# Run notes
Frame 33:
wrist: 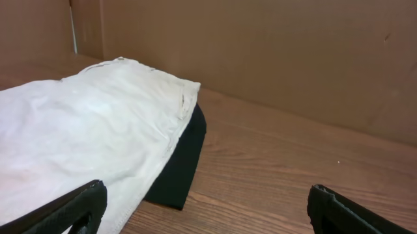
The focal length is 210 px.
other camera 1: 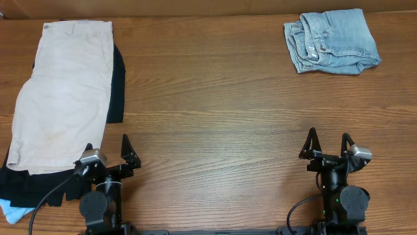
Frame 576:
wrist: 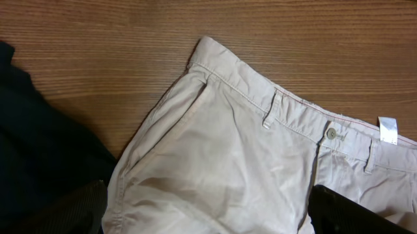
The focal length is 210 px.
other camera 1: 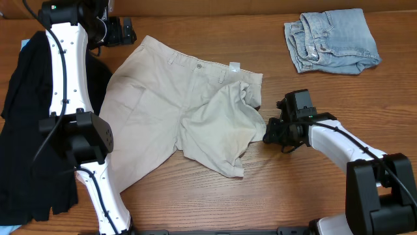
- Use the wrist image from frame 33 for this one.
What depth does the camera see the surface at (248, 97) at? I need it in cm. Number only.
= 62.1
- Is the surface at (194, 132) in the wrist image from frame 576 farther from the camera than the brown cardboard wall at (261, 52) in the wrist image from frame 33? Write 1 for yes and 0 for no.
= 0
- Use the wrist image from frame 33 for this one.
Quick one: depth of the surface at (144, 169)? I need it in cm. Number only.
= 30.2
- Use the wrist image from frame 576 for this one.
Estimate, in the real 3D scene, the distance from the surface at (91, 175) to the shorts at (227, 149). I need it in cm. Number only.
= 16.9
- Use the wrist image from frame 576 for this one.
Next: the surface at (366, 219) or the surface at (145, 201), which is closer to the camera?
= surface at (366, 219)
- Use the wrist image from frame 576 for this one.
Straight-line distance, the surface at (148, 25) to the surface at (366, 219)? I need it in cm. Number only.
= 28.1
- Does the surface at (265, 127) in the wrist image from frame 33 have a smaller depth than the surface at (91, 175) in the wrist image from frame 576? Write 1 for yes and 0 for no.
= 0
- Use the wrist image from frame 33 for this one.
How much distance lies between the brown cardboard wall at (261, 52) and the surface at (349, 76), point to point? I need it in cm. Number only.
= 23.7
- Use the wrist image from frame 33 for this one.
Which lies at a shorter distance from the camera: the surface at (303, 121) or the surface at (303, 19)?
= surface at (303, 19)
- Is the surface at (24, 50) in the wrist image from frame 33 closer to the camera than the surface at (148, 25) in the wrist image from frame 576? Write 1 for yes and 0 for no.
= 0
